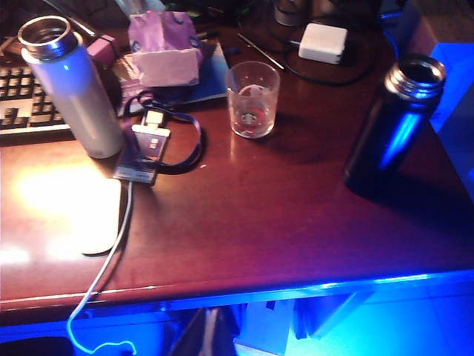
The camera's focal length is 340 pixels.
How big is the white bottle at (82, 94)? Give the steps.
Real size: about 20.2 cm
Endpoints: (33, 19), (119, 149)
Apparent size = sqrt((119 - 33)^2 + (149 - 19)^2) = 156 px
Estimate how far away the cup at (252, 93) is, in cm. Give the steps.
Real size: about 11.4 cm
Endpoints: (252, 61), (252, 138)
Apparent size = 138 - 61 = 77 px
Depth = focal length * real size / apparent size = 340 * 11.4 / 77 = 50.3 cm
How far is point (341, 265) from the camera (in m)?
0.426
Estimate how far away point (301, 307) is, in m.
1.174
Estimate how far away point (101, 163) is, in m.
0.518
